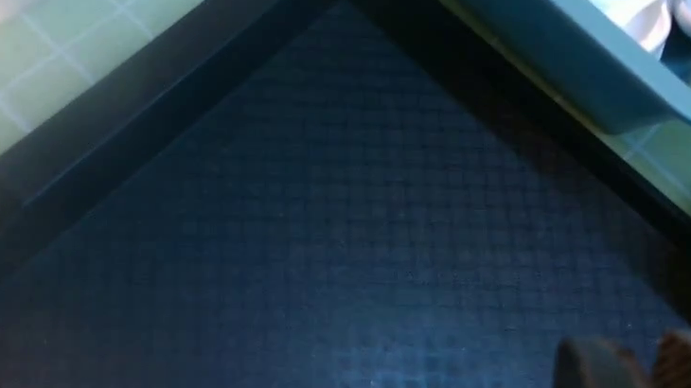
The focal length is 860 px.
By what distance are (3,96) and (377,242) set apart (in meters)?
0.195

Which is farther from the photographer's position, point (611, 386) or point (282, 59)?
point (282, 59)

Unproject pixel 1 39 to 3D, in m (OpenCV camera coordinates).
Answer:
(-0.172, -0.077, 0.424)

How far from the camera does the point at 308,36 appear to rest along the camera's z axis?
45.8 centimetres

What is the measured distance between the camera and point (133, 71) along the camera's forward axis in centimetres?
40.0

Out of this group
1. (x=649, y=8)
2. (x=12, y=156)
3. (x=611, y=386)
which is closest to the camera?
(x=611, y=386)

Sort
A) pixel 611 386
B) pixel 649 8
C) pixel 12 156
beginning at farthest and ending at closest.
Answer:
1. pixel 649 8
2. pixel 12 156
3. pixel 611 386

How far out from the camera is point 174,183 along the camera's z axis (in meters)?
0.414

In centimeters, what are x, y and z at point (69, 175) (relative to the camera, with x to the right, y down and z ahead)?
(-12.2, -0.8, 37.9)

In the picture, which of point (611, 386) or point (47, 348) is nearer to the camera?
point (611, 386)

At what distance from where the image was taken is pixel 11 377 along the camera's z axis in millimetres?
369

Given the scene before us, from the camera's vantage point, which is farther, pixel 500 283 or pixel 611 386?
pixel 500 283

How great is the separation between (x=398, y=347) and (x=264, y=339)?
6.3cm

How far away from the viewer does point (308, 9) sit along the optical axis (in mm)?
452

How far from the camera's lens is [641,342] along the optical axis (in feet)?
1.421

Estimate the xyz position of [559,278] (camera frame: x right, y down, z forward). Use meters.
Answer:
(0.108, 0.043, 0.436)

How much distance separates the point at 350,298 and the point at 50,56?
19.2 cm

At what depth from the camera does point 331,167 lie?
0.433 metres

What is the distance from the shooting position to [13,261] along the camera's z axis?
0.380 m

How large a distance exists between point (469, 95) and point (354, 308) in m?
0.136

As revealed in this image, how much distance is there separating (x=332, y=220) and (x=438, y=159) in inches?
2.65

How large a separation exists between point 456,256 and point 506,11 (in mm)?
130

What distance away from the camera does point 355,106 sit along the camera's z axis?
1.470 ft
